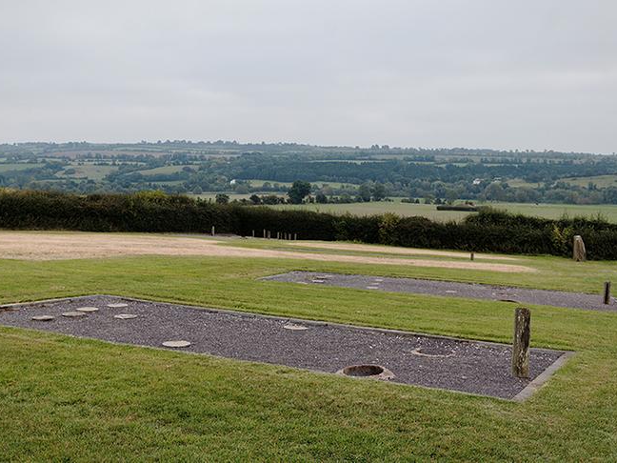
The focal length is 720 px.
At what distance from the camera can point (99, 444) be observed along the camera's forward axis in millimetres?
5437

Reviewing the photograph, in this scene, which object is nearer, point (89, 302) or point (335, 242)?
point (89, 302)

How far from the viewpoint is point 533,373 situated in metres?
8.54

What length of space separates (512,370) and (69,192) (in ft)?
133

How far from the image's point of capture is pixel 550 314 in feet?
46.3

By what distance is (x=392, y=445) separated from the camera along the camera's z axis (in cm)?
566

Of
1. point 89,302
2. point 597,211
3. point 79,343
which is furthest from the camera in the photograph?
point 597,211

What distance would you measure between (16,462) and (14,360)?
2744mm

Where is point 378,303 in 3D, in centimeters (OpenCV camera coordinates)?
(139, 143, 1433)

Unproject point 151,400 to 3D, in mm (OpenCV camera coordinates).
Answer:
(-1419, 1532, 6441)

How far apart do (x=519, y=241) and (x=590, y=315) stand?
1051 inches

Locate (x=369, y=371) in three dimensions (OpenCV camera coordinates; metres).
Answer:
(0.70, 1.59, 8.23)

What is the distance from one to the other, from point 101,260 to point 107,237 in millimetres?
13242

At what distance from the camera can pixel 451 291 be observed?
17.9 metres

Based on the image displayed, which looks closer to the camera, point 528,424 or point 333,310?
point 528,424

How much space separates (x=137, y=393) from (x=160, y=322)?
4.37 meters

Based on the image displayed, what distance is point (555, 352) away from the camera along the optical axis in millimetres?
9965

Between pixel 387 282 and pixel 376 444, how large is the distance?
13.6m

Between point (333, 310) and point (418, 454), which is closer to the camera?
point (418, 454)

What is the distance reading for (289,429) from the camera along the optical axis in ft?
19.3

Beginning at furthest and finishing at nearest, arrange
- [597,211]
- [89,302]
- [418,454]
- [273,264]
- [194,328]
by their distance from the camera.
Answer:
[597,211], [273,264], [89,302], [194,328], [418,454]

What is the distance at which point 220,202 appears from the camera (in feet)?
164

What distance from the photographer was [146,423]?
591 centimetres
